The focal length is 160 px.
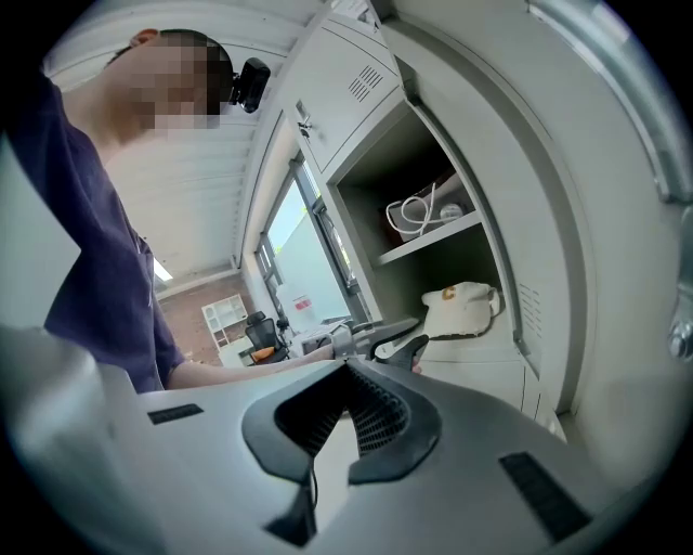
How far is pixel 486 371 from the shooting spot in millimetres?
206

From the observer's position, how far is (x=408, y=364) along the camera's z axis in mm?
198

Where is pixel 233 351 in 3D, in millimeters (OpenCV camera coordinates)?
(-2554, 1663, 3055)

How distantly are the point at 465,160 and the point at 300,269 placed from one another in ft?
7.018

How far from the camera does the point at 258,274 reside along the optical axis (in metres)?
3.359

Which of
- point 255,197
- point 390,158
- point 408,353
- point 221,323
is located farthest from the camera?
point 221,323

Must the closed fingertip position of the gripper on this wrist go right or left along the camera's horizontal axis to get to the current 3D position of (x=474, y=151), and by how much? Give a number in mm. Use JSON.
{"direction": "right", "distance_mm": 151}

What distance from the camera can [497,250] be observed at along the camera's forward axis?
167 millimetres

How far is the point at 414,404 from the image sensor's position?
54 mm

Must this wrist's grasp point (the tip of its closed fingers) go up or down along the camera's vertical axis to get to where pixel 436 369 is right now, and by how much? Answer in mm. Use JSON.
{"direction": "down", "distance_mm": 131}

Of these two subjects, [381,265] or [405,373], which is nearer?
[405,373]

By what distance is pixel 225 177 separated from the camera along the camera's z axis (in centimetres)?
155.6

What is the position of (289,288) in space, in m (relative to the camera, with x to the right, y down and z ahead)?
(-0.488, 0.096, 1.340)

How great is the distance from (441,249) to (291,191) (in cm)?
193.3

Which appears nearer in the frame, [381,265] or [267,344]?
[381,265]

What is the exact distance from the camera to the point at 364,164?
0.320m

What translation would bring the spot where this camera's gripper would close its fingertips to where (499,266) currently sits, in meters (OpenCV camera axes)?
(0.207, -0.068, 0.063)

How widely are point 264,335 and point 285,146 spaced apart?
259.1cm

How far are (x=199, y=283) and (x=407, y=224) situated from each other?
4.425m

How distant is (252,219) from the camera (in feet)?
7.364

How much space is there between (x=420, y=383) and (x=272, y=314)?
3779mm

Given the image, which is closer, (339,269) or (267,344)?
(339,269)

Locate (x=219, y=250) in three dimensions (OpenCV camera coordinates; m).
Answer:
(-2.784, -0.579, 3.010)

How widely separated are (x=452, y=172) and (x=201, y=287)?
4.616 meters

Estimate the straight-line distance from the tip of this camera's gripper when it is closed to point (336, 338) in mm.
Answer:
109

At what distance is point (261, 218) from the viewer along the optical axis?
233.5cm

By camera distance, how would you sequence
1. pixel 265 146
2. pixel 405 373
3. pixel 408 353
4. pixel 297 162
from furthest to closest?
1. pixel 297 162
2. pixel 265 146
3. pixel 408 353
4. pixel 405 373
